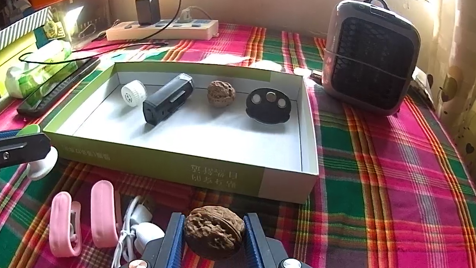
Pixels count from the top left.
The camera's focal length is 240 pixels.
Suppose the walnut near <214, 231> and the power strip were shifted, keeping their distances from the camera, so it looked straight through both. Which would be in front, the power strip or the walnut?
The walnut.
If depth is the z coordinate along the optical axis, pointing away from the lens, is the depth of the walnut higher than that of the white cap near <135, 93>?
No.
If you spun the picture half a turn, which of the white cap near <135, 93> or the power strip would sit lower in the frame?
The power strip.
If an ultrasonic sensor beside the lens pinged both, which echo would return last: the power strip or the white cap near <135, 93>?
The power strip.
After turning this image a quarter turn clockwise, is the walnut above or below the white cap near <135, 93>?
Below.
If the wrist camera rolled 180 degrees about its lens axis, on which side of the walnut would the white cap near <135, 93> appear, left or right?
Right.
